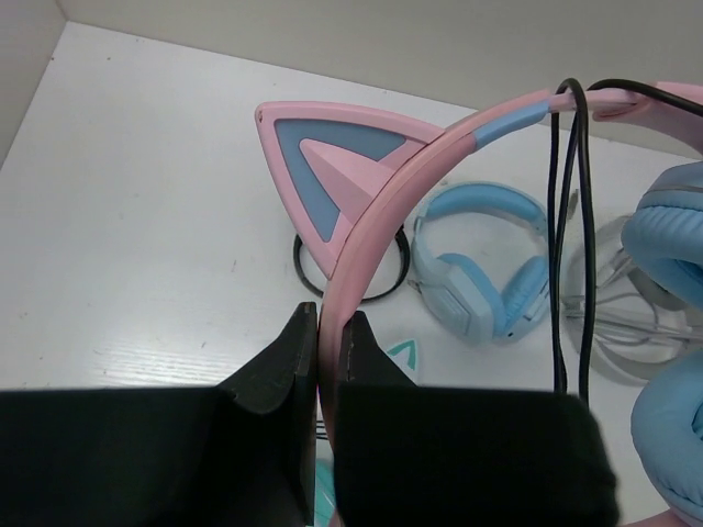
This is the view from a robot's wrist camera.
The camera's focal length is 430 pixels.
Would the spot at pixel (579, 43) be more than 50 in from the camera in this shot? no
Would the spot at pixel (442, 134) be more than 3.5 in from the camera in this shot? yes
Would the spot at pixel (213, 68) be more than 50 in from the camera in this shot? no
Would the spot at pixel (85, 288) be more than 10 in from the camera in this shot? yes
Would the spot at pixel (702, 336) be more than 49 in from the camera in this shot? no
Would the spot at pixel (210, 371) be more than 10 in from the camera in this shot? yes
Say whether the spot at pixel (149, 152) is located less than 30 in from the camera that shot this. yes
